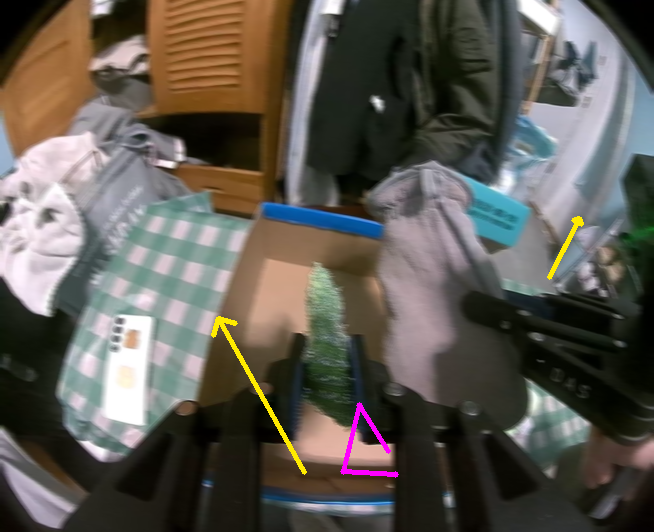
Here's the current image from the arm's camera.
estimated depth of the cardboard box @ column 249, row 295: 31cm.
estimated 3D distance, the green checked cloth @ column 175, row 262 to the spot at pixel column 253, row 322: 17cm.
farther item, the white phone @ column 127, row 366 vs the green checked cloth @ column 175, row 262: The green checked cloth.
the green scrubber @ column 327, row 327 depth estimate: 11cm.
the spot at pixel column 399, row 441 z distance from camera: 5cm.
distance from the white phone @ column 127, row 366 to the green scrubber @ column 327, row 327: 32cm.
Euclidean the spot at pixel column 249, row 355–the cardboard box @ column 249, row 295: 8cm.
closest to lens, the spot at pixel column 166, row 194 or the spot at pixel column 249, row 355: The spot at pixel column 249, row 355.
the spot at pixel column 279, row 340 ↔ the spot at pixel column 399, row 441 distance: 28cm.
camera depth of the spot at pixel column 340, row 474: 23cm.
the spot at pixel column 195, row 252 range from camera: 37cm.
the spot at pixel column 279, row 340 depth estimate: 32cm.
